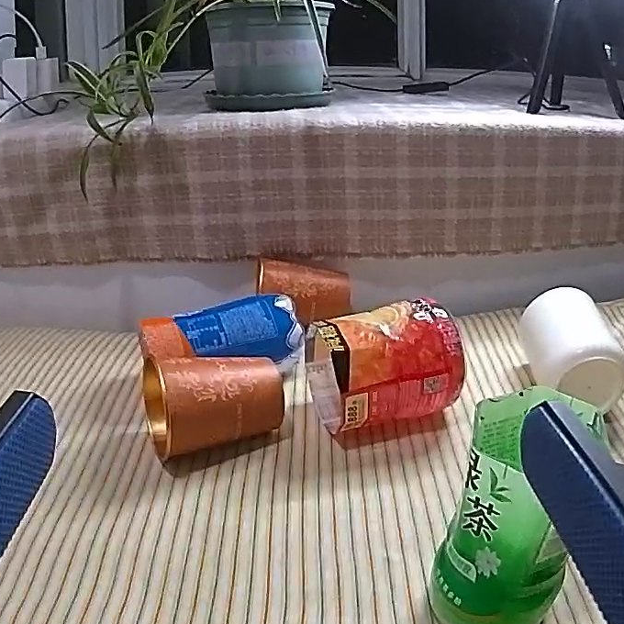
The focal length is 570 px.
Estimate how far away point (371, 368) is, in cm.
35.2
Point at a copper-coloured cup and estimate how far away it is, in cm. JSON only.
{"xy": [212, 405], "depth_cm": 34.2}
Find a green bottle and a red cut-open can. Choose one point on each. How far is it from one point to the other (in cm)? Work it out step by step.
Green bottle: at (501, 542), depth ≈ 19.2 cm
Red cut-open can: at (391, 377), depth ≈ 35.3 cm
Gap in the image plane ≈ 3.8 cm
Depth gap = 35.3 - 19.2 = 16.1 cm
Total distance = √(gap in the image plane² + depth gap²) = √(3.8² + 16.1²) = 16.5 cm
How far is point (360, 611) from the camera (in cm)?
23.9
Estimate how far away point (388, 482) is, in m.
0.333
